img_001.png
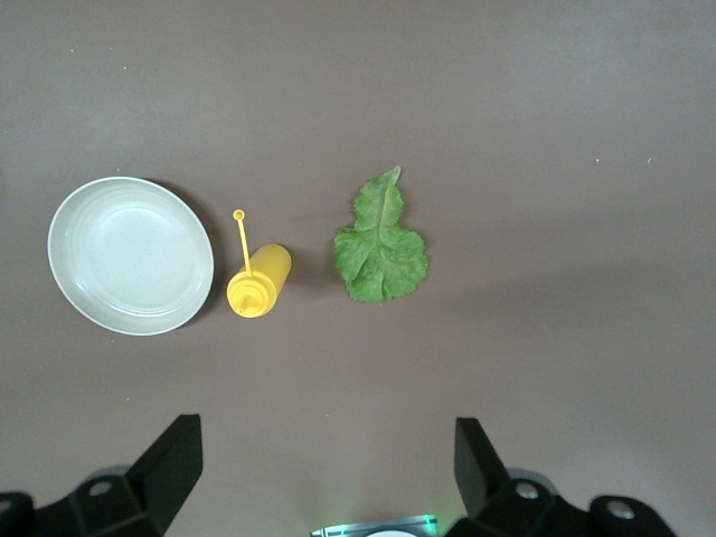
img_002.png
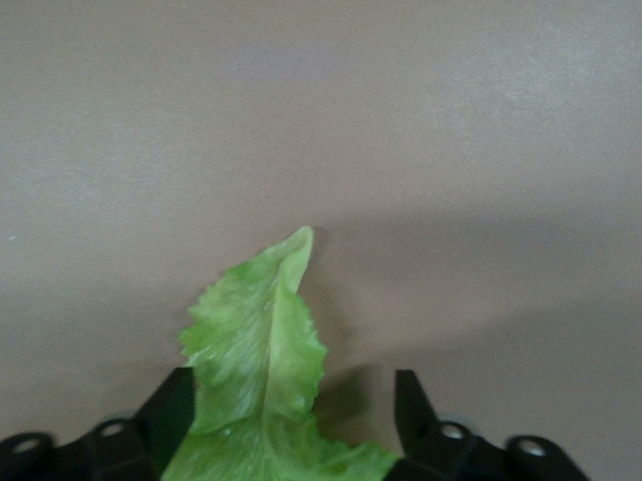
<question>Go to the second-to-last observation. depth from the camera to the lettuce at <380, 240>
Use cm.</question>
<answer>52.7 centimeters.</answer>
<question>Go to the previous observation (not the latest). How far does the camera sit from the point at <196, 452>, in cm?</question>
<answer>14.6 centimeters.</answer>
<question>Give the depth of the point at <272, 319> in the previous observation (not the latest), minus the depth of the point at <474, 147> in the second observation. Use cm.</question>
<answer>41.4 centimeters.</answer>
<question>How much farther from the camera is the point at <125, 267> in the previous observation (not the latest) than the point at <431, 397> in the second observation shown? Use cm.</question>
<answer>37.8 centimeters.</answer>
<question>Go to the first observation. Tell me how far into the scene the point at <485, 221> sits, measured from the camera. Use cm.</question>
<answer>54.4 centimeters.</answer>
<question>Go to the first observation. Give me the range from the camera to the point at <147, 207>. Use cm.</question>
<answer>52.8 centimeters.</answer>
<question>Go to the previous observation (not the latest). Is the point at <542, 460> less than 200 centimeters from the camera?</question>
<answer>Yes.</answer>
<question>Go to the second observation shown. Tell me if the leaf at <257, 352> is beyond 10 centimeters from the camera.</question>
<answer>Yes.</answer>
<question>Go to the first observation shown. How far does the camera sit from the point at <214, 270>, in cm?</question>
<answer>53.1 centimeters.</answer>
